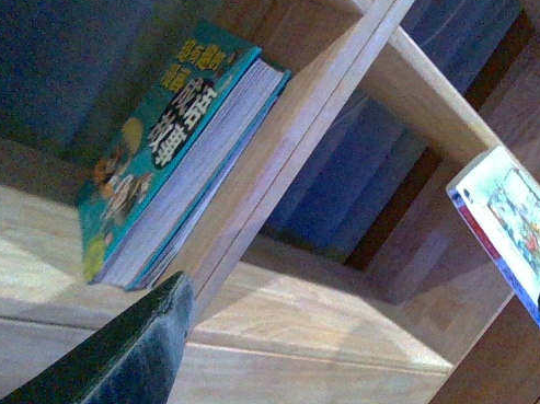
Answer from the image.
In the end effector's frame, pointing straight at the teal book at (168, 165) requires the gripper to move down.
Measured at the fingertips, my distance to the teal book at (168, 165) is 12.0 in.
